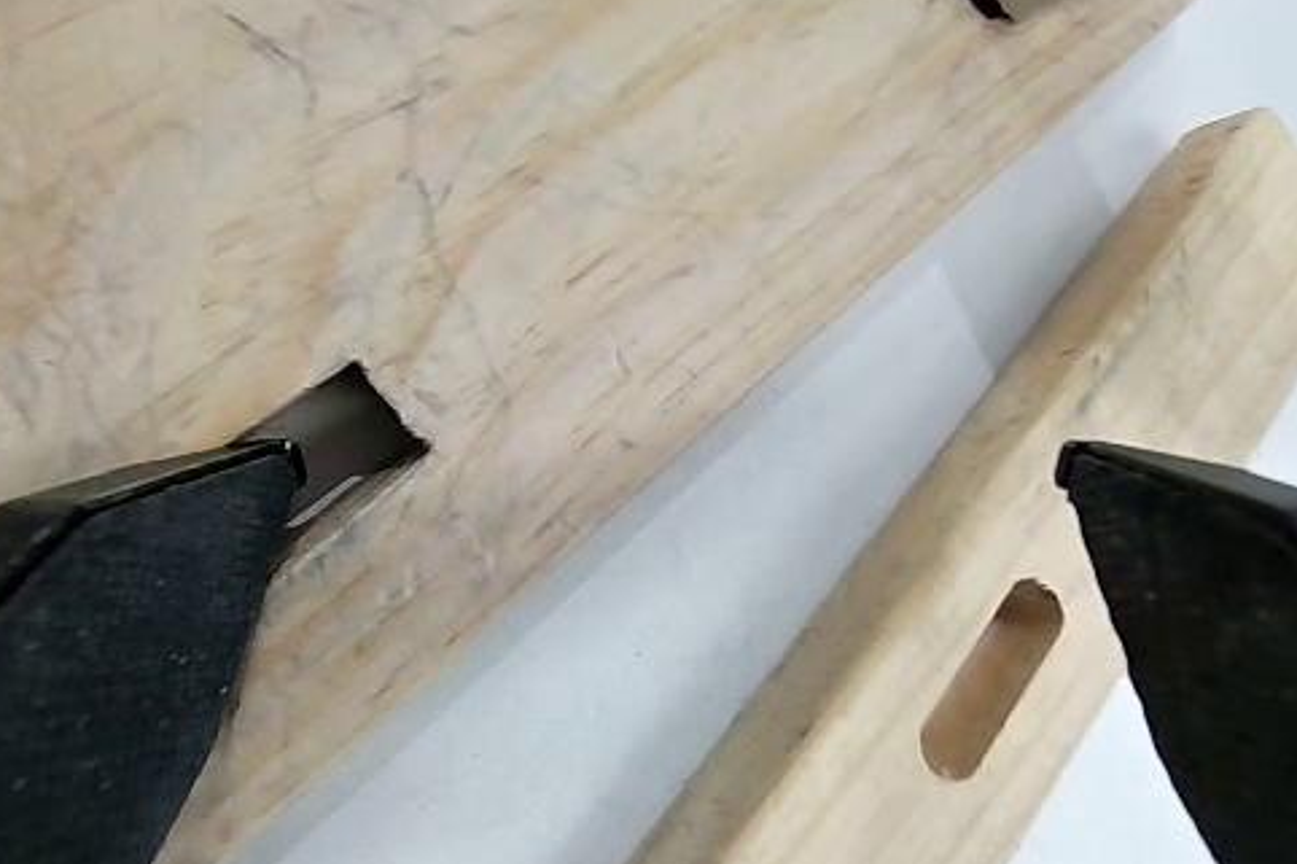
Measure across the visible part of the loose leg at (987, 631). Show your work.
Actual size ≈ 4.2 cm
Edge pixels: (872, 544), (1097, 714)
Size in pixels = √((1097 − 872)² + (714 − 544)²) = 282 px
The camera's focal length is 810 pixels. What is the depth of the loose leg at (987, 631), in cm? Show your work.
Depth = focal length × actual size ÷ size in pixels = 810 × 4.2 ÷ 282 = 12.1 cm
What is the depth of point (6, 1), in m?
0.088
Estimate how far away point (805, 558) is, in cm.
13.1
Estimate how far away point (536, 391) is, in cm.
10.9
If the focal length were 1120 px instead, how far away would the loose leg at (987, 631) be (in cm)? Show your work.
Depth = focal length × actual size ÷ size in pixels = 1120 × 4.2 ÷ 282 = 16.7 cm
